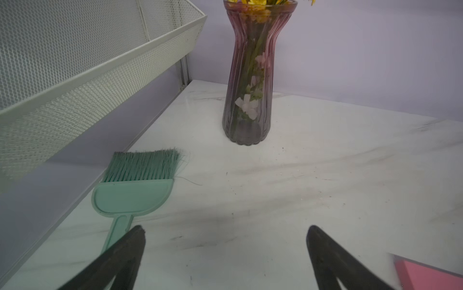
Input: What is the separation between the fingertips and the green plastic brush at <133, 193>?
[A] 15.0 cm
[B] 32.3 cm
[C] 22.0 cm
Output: C
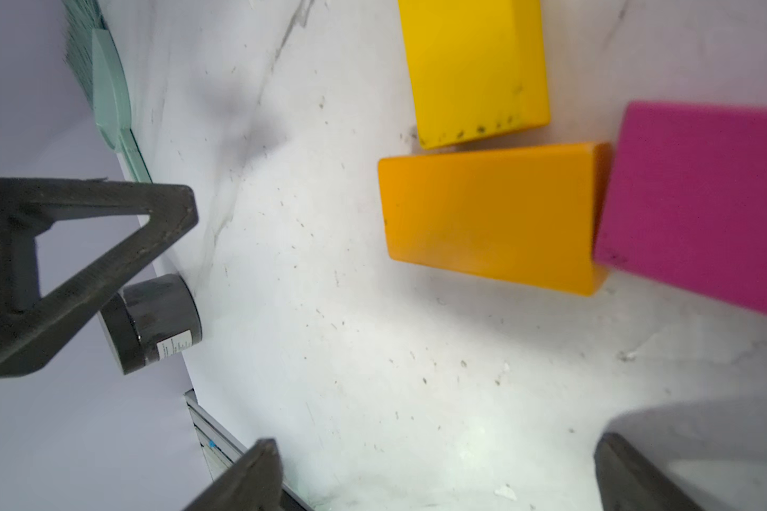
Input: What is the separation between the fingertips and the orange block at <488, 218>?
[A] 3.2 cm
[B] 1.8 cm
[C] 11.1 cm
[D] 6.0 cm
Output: D
